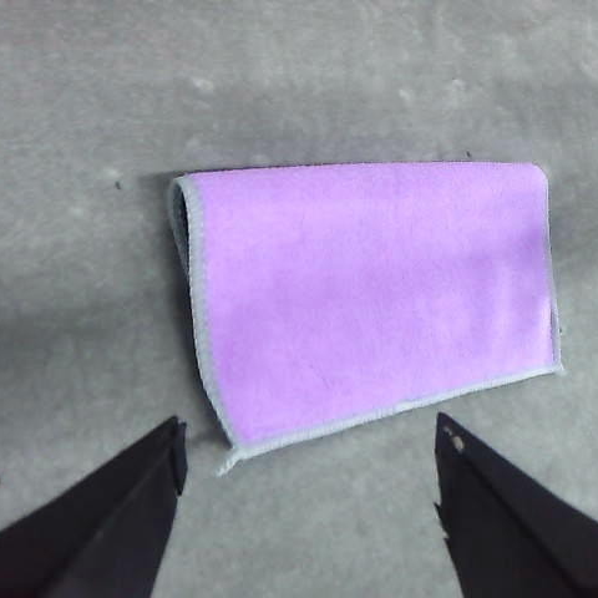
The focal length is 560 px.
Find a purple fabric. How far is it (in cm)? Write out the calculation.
Location: (369, 289)
Opposite edges: (364, 165), (381, 413)
Size in the image = √((381 − 364)² + (413 − 165)²) = 249 px
True size ≈ 12.8 cm
Depth = focal length × true size / size in the image = 560 × 12.8 / 249 = 28.8 cm
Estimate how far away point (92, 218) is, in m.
0.24
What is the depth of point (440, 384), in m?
0.31
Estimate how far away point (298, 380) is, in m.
0.26
